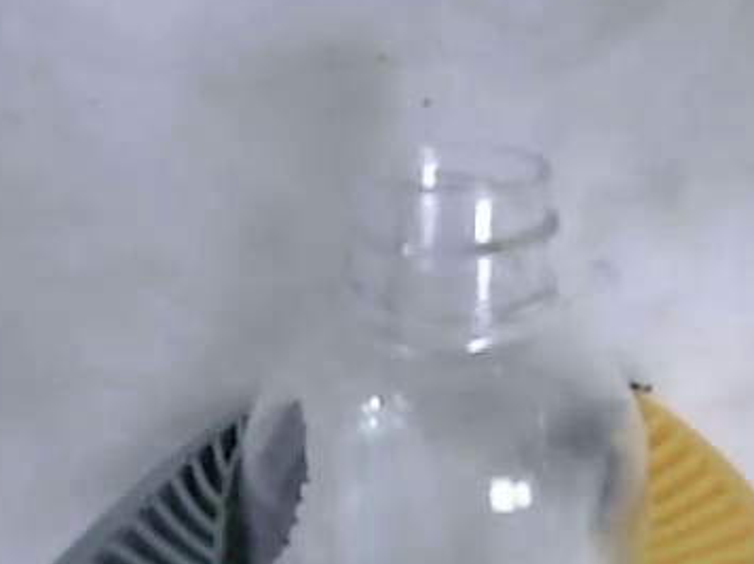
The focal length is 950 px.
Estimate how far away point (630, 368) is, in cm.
12.4
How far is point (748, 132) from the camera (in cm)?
11.1
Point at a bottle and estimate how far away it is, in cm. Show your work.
Position in the image: (442, 446)
Opposite edges: (243, 464), (643, 464)
Span in pixels = 643 - 243 = 400 px
True span ~ 5.6 cm
Distance from the camera = focal length * true span / span in pixels = 950 * 5.6 / 400 = 13.3 cm
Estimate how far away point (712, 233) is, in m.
0.115
